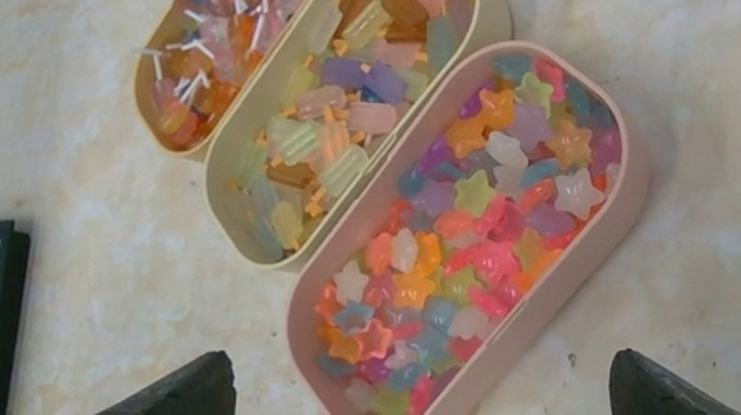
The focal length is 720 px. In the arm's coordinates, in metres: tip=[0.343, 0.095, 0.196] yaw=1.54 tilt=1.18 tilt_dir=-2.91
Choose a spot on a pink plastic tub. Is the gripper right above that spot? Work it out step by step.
Pink plastic tub: pixel (364, 218)
Where the gripper would land: (657, 398)
Offset right in the picture: about -0.127 m
Offset up in the picture: about 0.088 m
Picture right, in the arm's axes = (cos(yaw), sin(yaw)) = (cos(1.54), sin(1.54)) = (0.031, 1.000)
Picture up, in the arm's axes = (-sin(yaw), cos(yaw)) = (-1.000, 0.031)
Move = offset right * picture right + offset up * picture up = -0.127 * (0.031, 1.000) + 0.088 * (-1.000, 0.031) = (-0.092, -0.124) m
Target = tip + move = (0.343, 0.095) + (-0.092, -0.124) = (0.251, -0.029) m
Length of the move = sqrt((-0.092)^2 + (-0.124)^2) = 0.154 m
Lined up (within 0.02 m)? 0.154 >= 0.02, so no
